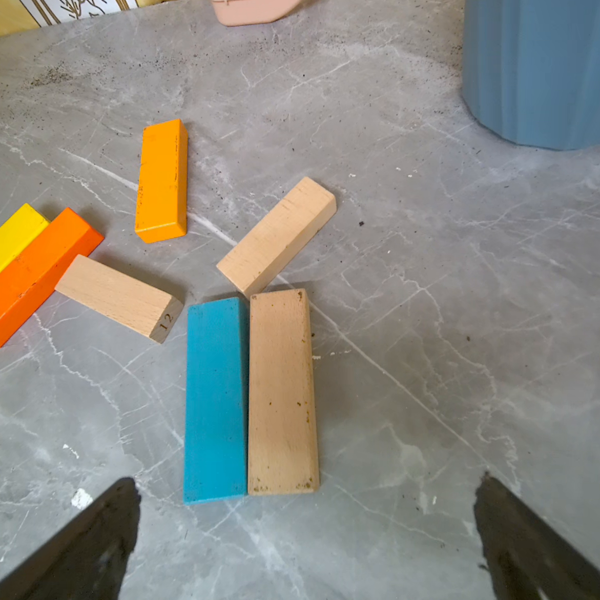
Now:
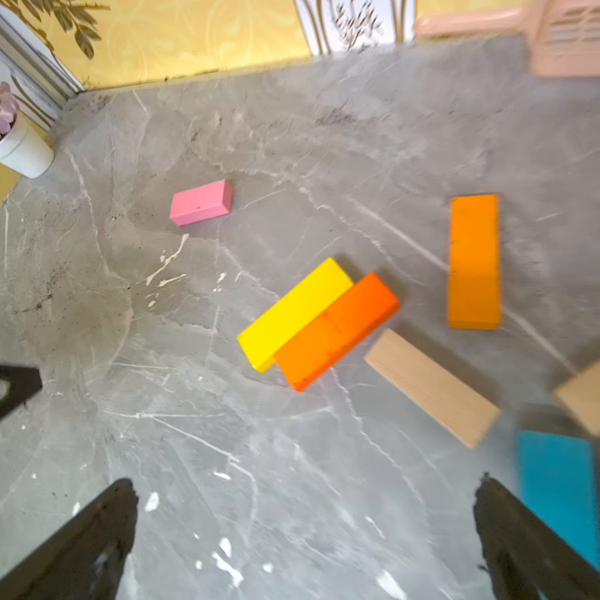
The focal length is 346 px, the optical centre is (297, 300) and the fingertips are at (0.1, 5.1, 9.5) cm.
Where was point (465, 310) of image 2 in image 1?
[150, 219]
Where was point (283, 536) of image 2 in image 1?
out of view
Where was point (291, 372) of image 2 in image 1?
out of view
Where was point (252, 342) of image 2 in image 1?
out of view
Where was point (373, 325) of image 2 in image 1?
[68, 257]
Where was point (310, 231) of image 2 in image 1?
[20, 188]
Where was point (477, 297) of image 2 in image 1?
[161, 206]
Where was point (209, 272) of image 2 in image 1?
out of view
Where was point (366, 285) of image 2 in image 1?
[60, 220]
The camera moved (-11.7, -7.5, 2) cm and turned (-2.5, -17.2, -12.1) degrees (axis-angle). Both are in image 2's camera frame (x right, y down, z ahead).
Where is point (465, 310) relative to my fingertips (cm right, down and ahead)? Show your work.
Same point in image 1: (150, 219)
Lens distortion: small
With the camera's turn undone = (150, 219) rotated by (2.5, 17.2, 12.1) degrees = (280, 192)
Parallax in x = 280 − 465 = -185 px
Pixels from centre = 280 − 297 = -17 px
Depth = (focal length × move right − pixels from centre × move ahead) / parallax = (346 × (-11.7) − (-17) × 2) / (-185) = (-4048.2 − (-34)) / (-185) = -4014.2 / (-185) = 21.7 cm
Right of the camera = (x − centre x) × depth / focal length = (465 − 297) × 21.7 / 346 = 10.5 cm
Down from the camera = (y − centre y) × depth / focal length = (310 − 300) × 21.7 / 346 = 0.6 cm
Offset = (right, down, depth) − fingertips = (10.5, 0.6, 21.7) − (0.1, 5.1, 9.5) = (10.4, -4.5, 12.2) cm
Is that point where the fingertips would close? no
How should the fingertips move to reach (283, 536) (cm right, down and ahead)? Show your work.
Same point in image 1: out of view, so can't triangulate
Depth by eye ≈ 21.0 cm
Right of the camera ≈ -0.9 cm
Down from the camera ≈ 13.4 cm
Offset = (right, down, depth) − fingertips = (-0.9, 13.4, 21.0) − (0.1, 5.1, 9.5) = (-1.0, 8.3, 11.5) cm
Is that point where the fingertips would close? no
